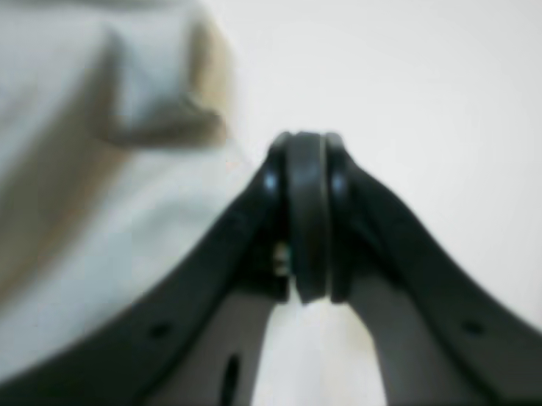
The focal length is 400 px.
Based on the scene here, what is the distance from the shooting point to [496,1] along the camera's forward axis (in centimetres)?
21.0

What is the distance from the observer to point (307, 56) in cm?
18.6

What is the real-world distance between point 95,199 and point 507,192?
0.193 metres

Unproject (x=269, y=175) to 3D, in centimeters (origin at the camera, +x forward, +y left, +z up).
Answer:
(9.8, 0.0, 0.7)

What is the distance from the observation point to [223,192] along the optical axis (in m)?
0.169

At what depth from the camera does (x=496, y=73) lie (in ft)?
0.672

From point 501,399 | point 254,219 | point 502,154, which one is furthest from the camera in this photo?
point 502,154

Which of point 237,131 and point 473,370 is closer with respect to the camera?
point 473,370

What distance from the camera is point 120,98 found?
0.532ft

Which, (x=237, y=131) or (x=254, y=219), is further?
(x=237, y=131)

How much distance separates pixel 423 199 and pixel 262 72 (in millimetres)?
97

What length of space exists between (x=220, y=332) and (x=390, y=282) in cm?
3.1

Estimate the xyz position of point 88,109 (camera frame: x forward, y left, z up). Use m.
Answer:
(0.158, 0.067, 0.035)

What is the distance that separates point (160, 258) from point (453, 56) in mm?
174

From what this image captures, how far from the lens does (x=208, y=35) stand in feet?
0.580

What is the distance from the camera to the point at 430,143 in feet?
0.633

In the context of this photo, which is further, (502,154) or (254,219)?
(502,154)

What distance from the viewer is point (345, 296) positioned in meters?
0.102

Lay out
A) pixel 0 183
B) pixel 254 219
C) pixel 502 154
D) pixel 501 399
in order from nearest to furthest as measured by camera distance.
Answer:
1. pixel 501 399
2. pixel 254 219
3. pixel 0 183
4. pixel 502 154

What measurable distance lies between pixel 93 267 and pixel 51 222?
0.022 meters

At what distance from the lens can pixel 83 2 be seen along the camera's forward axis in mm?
164

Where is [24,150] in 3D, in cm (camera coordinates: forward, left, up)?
(14.8, 8.3, 1.8)

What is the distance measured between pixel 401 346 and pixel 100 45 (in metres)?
0.150
